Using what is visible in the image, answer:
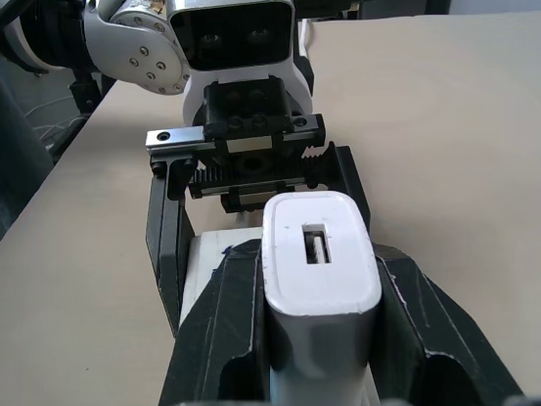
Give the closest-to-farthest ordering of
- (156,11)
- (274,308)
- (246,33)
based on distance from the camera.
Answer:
1. (274,308)
2. (246,33)
3. (156,11)

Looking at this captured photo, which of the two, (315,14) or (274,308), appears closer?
(274,308)

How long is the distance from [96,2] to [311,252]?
19.9 cm

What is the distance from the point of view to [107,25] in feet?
0.684

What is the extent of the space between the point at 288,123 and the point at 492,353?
11.3 cm

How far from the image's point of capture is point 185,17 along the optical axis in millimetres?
128

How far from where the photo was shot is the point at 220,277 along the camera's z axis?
0.244 ft

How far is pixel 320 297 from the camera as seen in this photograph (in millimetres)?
69

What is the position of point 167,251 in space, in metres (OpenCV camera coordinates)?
(-0.035, 0.017, 0.133)

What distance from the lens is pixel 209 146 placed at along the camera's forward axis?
0.159 m

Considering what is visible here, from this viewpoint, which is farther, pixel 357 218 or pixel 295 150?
pixel 295 150

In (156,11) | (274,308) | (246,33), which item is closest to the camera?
(274,308)

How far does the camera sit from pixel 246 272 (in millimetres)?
76

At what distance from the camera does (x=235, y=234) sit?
14.4 cm

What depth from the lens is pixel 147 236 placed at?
0.457 feet

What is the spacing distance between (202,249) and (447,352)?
97mm

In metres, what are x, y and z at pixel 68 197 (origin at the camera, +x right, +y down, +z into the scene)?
(-0.126, -0.004, 0.245)

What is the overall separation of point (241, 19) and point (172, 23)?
0.075ft

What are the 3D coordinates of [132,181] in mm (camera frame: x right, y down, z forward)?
(-89, -14, 252)

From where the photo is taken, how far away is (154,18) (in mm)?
197

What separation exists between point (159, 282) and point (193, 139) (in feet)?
0.193

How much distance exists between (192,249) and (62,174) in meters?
0.173

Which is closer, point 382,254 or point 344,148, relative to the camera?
point 382,254
